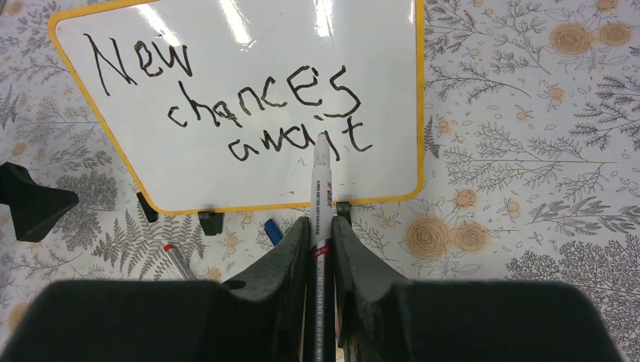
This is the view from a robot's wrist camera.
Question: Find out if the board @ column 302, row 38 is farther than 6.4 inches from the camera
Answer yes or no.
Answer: Yes

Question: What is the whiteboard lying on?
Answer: A surface with a floral pattern

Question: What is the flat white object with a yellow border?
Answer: A whiteboard

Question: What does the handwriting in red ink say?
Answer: The writing is black, not red; it says "New chances await".

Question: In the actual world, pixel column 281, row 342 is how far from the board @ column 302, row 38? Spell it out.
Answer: Nine inches

